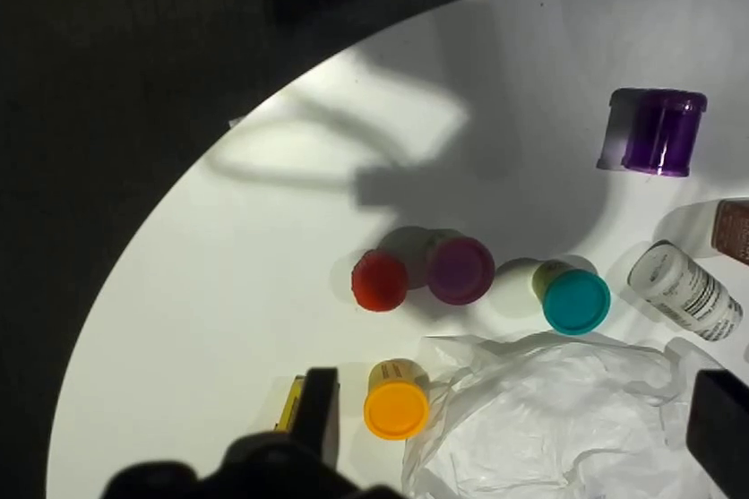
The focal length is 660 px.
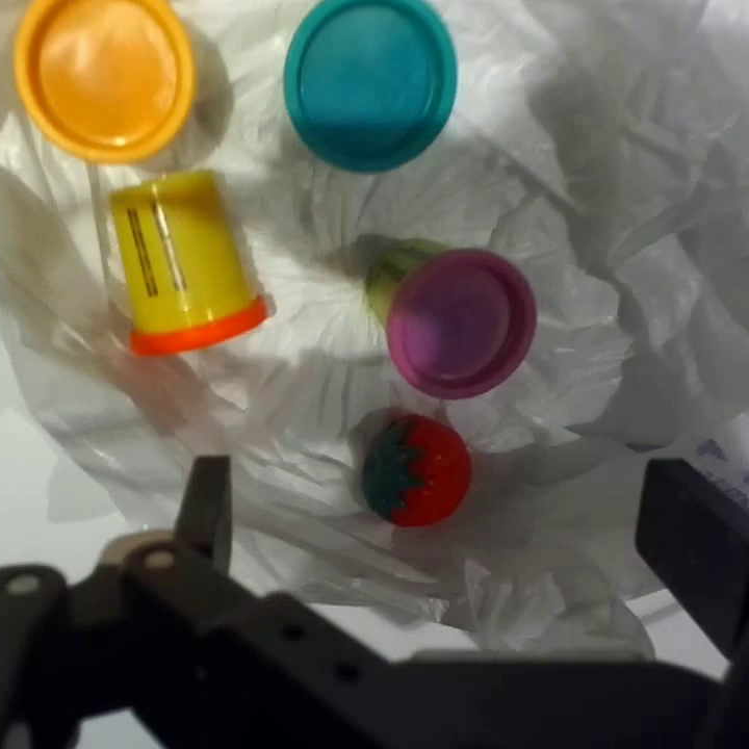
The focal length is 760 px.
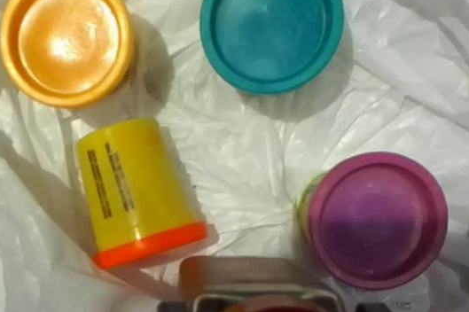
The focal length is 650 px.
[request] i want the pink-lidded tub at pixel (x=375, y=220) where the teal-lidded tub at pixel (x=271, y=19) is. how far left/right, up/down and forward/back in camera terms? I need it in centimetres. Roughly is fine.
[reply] left 4 cm, up 7 cm, back 1 cm
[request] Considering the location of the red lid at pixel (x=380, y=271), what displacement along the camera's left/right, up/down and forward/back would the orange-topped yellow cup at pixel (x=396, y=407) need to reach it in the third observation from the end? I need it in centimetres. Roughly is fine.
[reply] left 1 cm, up 10 cm, back 1 cm
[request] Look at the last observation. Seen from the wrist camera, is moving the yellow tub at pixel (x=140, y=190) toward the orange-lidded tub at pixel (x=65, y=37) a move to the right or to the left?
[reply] left
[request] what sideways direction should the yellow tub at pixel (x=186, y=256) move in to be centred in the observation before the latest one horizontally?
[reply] right
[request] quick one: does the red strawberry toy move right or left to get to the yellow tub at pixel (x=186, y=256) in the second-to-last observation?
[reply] left
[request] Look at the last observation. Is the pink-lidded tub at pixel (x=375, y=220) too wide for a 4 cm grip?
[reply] yes
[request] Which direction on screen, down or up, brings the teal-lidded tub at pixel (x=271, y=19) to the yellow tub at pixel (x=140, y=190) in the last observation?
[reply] down
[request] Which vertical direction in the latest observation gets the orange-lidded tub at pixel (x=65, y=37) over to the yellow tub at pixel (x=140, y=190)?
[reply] down
